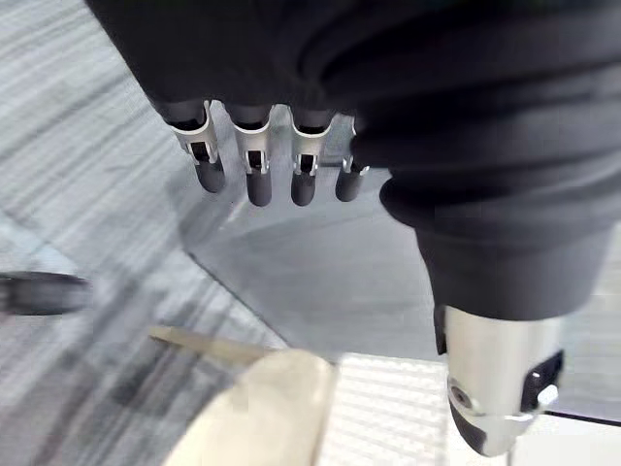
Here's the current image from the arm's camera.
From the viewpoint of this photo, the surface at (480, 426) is 0.119 m away.
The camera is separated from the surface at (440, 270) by 0.077 m.
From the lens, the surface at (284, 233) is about 0.503 m away.
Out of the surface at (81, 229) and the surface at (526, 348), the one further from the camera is the surface at (81, 229).
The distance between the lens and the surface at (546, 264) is 0.062 m.
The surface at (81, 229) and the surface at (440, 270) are 0.640 m apart.
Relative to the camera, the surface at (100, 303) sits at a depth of 0.525 m.
